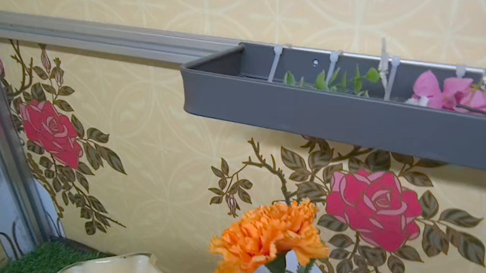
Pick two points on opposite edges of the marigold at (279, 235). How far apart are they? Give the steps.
Physical size ≈ 6.0 cm
Opposite edges: (218, 254), (314, 225)
Apparent size = √((314 − 218)² + (254 − 225)²) = 100 px
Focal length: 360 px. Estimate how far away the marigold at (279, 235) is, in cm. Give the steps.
Distance from the camera = focal length × physical size ÷ apparent size = 360 × 6.0 ÷ 100 = 21.6 cm
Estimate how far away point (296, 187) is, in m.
0.50
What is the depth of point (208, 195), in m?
0.56
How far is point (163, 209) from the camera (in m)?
0.60
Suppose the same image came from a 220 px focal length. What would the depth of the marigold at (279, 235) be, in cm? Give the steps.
Distance from the camera = focal length × physical size ÷ apparent size = 220 × 6.0 ÷ 100 = 13.2 cm
